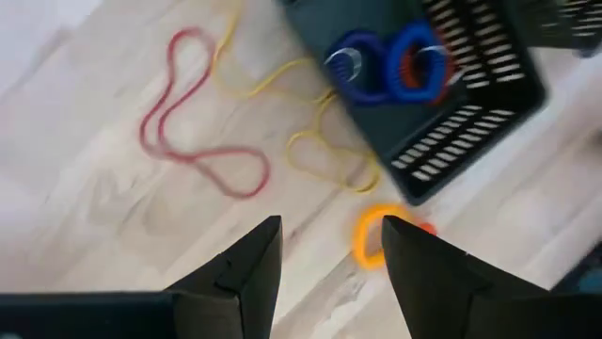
Please say distance from gripper finger tip until the black basket @ <427, 139>.
Answer: ~139 mm
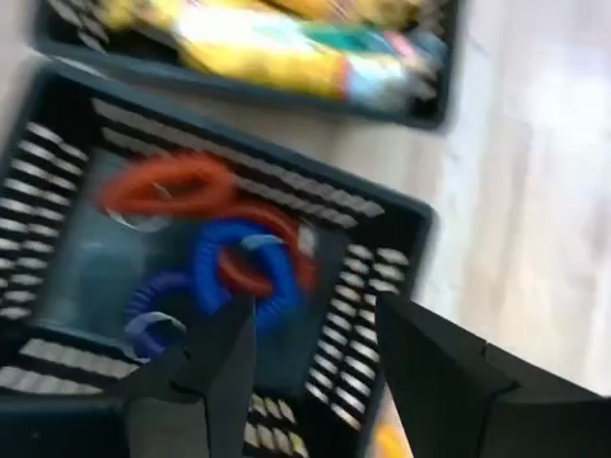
Please say distance from gripper finger tip until the orange coil @ <129, 196>.
Answer: ~103 mm
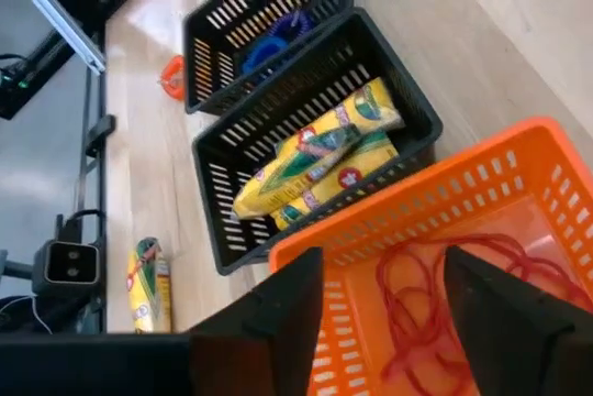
Please say distance from gripper finger tip until the orange basket @ <516, 188>.
Answer: ~111 mm
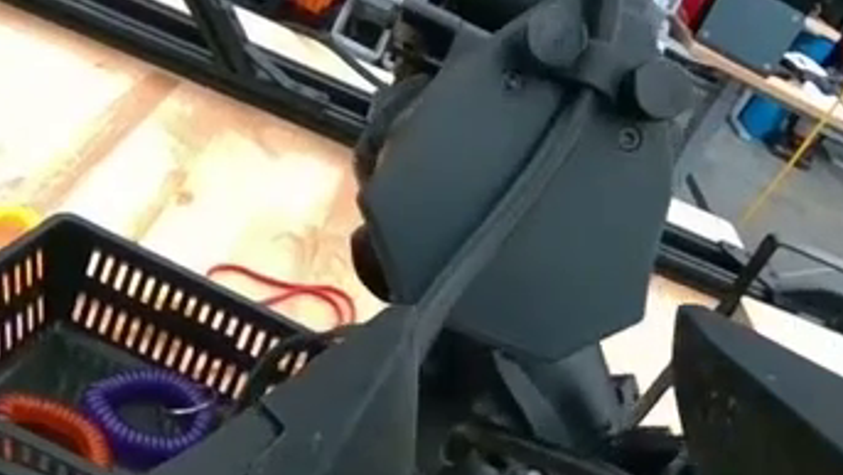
Please say distance from gripper finger tip until the purple coil.
Answer: ~293 mm
